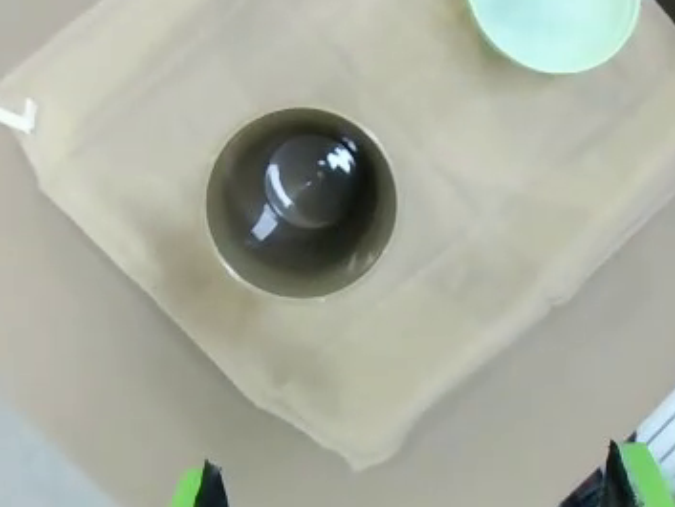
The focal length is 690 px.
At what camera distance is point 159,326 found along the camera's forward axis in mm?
466

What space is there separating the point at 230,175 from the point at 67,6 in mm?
226

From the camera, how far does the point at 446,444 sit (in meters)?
0.487

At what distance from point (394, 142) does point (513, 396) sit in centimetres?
20.1

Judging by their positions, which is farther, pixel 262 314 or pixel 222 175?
pixel 262 314

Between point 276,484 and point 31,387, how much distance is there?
19.4 centimetres

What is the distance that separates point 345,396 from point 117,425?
0.550ft

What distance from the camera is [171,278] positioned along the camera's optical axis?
445mm

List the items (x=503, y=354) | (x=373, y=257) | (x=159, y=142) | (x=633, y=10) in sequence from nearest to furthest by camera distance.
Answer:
(x=373, y=257)
(x=633, y=10)
(x=159, y=142)
(x=503, y=354)

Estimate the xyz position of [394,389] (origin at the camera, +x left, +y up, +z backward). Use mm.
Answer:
(-38, -91, -458)

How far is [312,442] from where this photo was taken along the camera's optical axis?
483 mm

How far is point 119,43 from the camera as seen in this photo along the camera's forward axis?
1.424ft

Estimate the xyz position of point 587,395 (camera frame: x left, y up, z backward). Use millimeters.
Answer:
(-185, -106, -485)

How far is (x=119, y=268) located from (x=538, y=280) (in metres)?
0.282

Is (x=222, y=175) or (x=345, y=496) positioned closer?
(x=222, y=175)

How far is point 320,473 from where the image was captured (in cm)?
48.7

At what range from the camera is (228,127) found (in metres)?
0.440

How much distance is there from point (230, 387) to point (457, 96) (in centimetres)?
25.1

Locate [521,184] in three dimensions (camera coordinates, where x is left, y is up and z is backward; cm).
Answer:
(-12.3, 4.6, -45.1)

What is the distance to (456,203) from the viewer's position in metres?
0.454

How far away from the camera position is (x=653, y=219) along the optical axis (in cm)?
46.6

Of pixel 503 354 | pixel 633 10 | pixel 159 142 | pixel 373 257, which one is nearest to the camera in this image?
pixel 373 257
